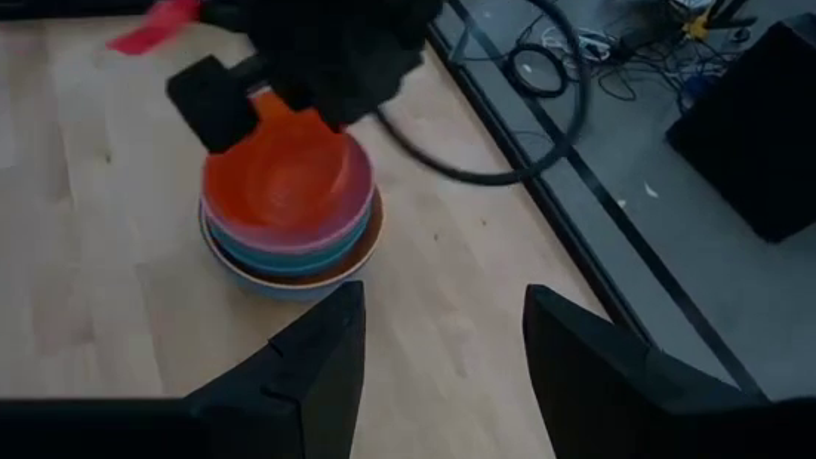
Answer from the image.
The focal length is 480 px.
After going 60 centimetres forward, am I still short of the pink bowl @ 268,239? No
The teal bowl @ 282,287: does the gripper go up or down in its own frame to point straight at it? In the end effector's frame, the vertical direction toward the teal bowl @ 282,287 is down.
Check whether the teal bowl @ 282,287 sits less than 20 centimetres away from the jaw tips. No
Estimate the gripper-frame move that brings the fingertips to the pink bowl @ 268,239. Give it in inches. Using the gripper's own axes, the move from the fingertips to the pink bowl @ 268,239 is 4.4 inches to the left, 3.7 inches down and 10.6 inches forward.
